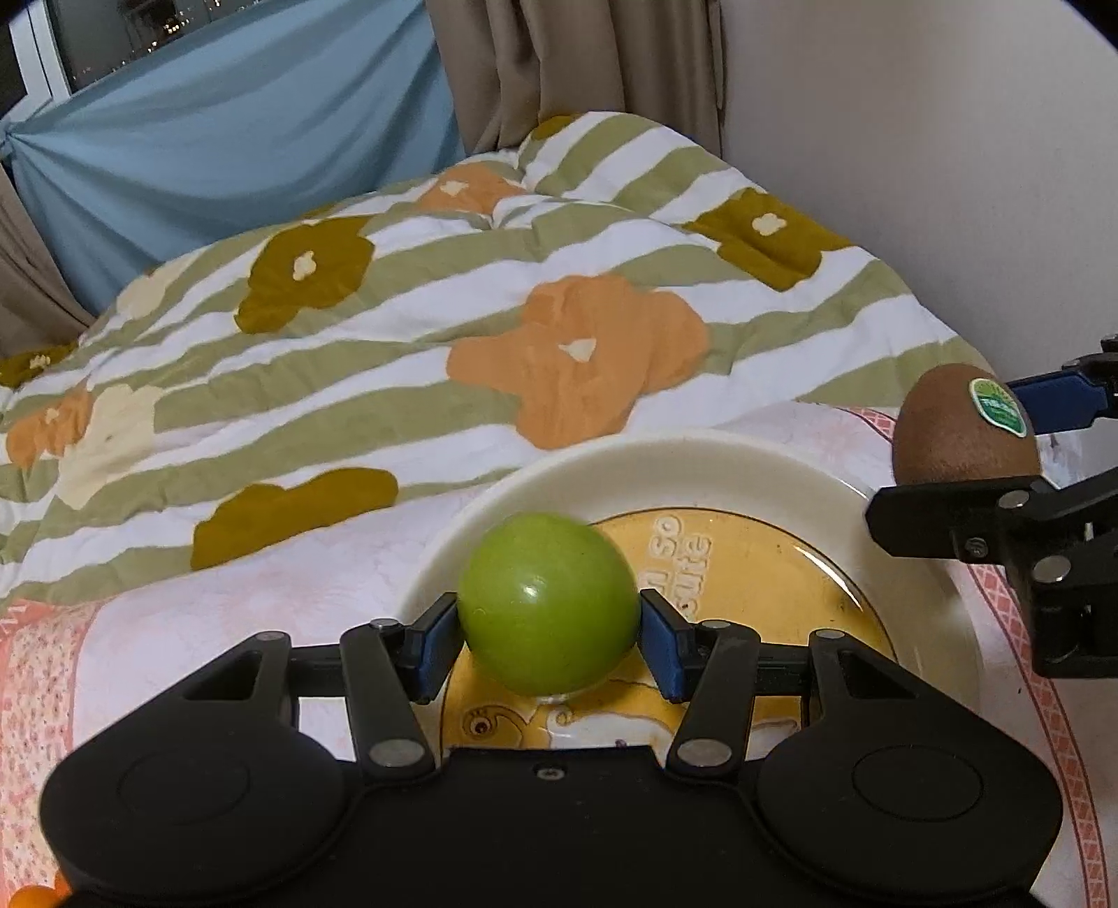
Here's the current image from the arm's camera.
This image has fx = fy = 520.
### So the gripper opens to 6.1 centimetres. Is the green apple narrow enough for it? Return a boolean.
true

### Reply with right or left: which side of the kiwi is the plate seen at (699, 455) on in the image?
left

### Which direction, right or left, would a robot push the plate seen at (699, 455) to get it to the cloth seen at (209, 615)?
left

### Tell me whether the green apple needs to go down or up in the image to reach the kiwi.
up

